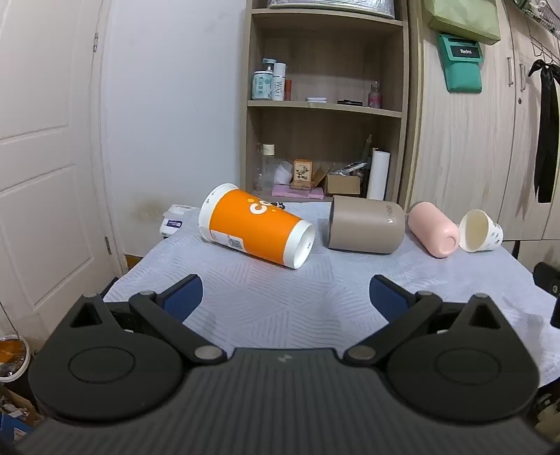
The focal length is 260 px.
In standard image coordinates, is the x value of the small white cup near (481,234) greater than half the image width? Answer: yes
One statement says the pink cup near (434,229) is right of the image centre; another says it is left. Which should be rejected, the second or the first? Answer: the second
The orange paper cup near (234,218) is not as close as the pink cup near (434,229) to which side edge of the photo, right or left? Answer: right
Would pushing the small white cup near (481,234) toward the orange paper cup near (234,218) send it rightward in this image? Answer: no
